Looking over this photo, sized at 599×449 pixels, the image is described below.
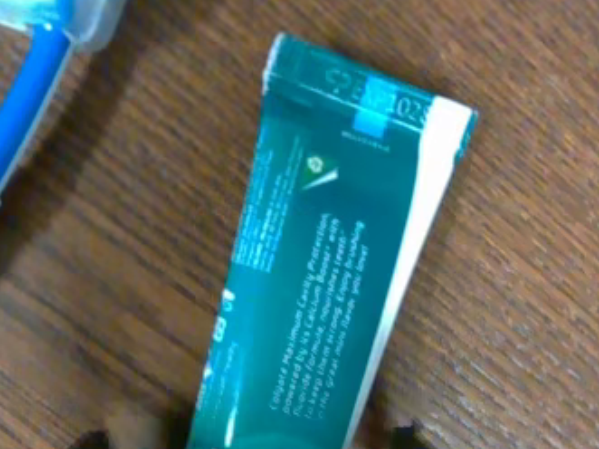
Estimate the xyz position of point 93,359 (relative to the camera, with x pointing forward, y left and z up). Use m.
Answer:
(0.094, 0.034, -0.022)

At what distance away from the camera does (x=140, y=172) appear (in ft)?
0.311

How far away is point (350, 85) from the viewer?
3.64 inches

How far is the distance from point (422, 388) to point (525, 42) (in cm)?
6.2

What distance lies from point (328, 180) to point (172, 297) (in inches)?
1.27

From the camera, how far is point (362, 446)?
102 mm

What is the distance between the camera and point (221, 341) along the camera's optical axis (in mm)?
85

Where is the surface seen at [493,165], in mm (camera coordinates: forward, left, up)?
(105, -33, 10)

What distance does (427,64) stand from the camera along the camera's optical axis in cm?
10.2

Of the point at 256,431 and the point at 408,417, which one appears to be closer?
the point at 256,431

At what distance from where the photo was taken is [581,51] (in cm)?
10.7

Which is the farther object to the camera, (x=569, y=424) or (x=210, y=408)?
(x=569, y=424)

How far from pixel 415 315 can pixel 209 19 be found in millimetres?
61

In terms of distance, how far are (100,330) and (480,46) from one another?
80 millimetres

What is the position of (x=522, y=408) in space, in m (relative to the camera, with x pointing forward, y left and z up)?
(0.107, -0.040, -0.033)

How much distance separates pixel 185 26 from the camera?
95 millimetres

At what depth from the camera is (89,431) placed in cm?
9.4

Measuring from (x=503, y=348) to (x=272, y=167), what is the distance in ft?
0.176

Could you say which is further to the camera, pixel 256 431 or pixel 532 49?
pixel 532 49

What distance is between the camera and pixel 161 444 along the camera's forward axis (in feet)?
0.316
